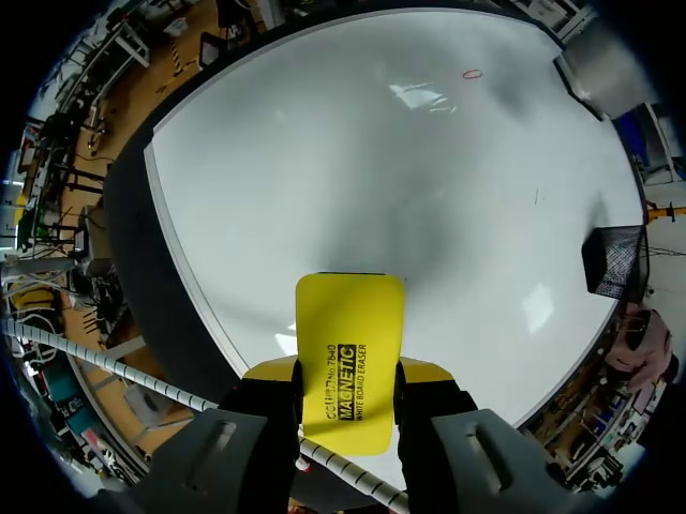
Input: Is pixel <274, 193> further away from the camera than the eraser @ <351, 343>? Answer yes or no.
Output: Yes
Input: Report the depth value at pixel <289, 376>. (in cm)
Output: Depth: 7.7 cm.
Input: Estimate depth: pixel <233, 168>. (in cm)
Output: It's roughly 17.0 cm from the lens.
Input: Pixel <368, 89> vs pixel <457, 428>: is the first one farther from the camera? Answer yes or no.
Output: Yes
